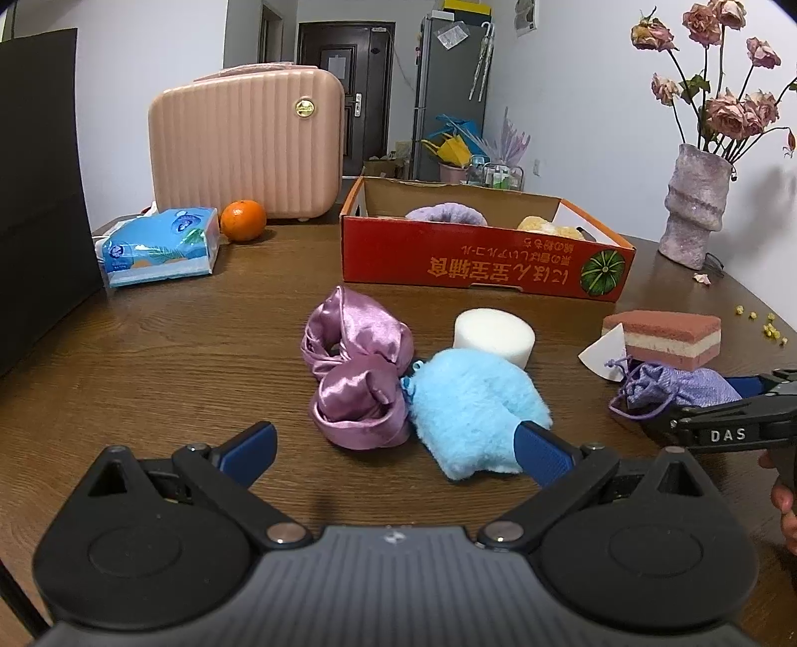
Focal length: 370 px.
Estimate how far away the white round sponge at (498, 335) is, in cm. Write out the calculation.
Actual size ≈ 5.9 cm
Opposite edges: (454, 322), (533, 346)
Size in the image = √((533 - 454)² + (346 - 322)²) = 83 px
Depth = focal length × actual size / size in the image = 370 × 5.9 / 83 = 26.3 cm
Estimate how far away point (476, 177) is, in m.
2.04
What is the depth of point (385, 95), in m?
3.93
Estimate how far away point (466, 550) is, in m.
0.05
